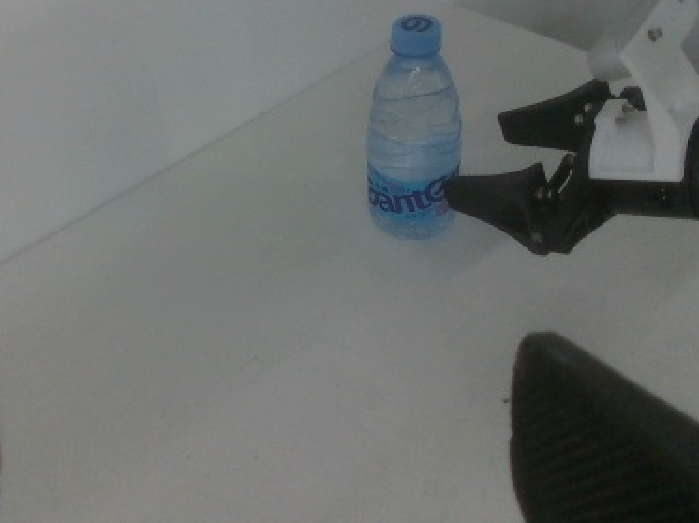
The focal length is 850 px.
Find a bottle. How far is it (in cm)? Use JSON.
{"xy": [416, 102], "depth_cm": 54.3}
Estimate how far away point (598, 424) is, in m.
0.09
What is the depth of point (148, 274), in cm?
63.4
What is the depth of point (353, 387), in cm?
52.9
